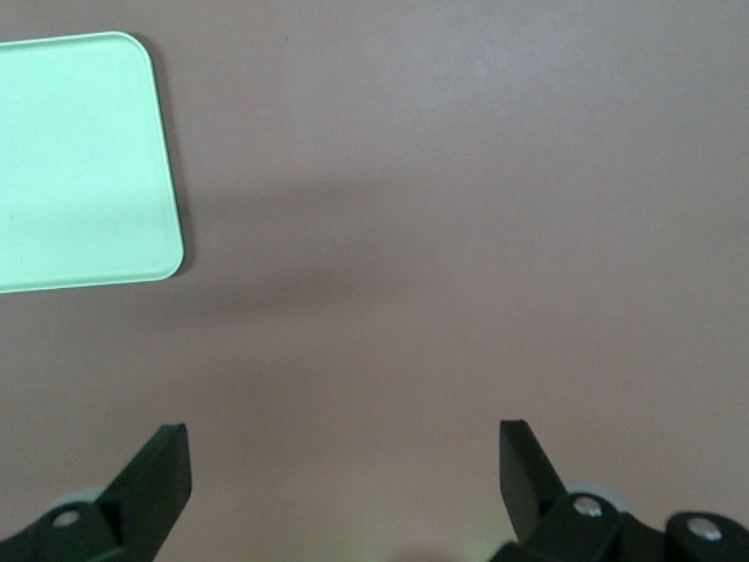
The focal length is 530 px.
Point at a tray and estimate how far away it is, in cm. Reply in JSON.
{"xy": [56, 186], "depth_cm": 57.6}
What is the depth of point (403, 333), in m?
0.61
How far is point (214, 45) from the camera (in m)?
0.54
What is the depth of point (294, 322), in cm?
61.0
